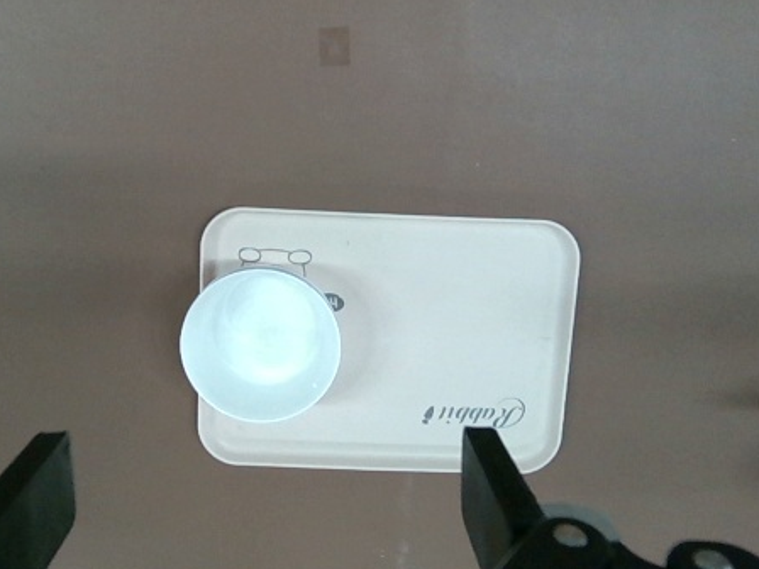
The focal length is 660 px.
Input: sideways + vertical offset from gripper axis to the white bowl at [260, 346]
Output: 3.2 centimeters left, then 9.2 centimeters down
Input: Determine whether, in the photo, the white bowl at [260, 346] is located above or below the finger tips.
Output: above
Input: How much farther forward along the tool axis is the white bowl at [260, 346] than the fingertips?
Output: ~35.7 centimeters
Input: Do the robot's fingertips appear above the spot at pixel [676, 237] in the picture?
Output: no
